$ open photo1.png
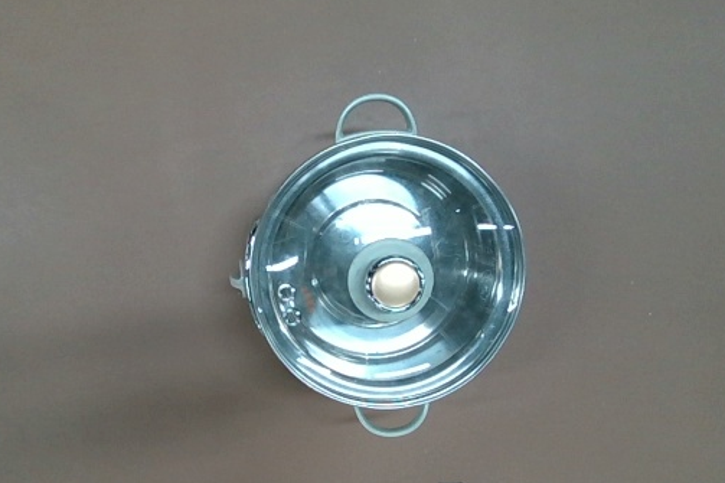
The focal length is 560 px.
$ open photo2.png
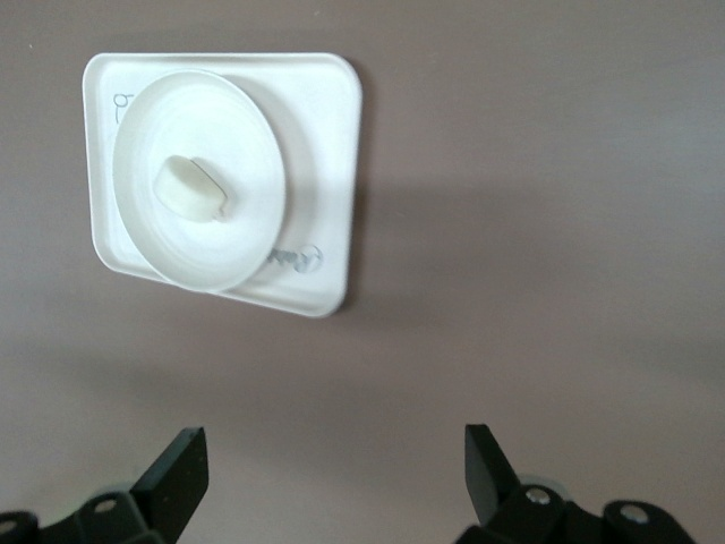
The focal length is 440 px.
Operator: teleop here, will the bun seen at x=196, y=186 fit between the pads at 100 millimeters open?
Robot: yep
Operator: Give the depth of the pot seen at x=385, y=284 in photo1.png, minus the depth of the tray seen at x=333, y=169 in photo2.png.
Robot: 63 millimeters
